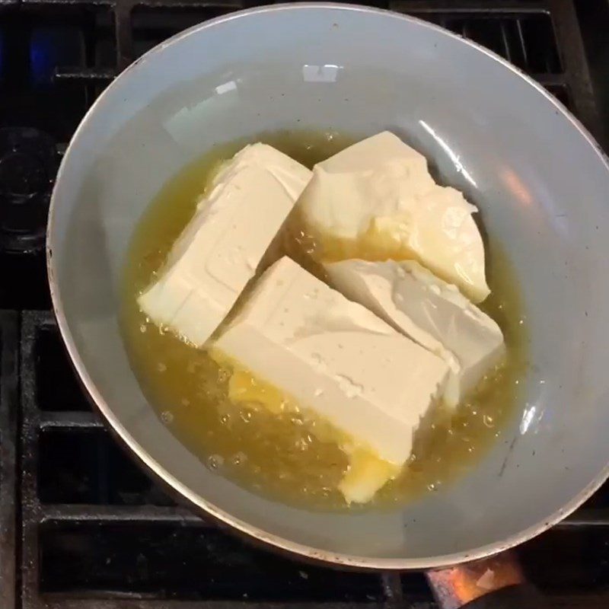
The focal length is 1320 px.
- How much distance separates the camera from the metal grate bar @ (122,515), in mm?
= 651
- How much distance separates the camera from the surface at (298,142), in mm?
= 797
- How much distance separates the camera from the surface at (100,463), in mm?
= 701
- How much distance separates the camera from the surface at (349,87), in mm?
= 792
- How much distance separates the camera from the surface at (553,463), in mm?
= 710
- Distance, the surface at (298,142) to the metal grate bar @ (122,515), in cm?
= 26.4
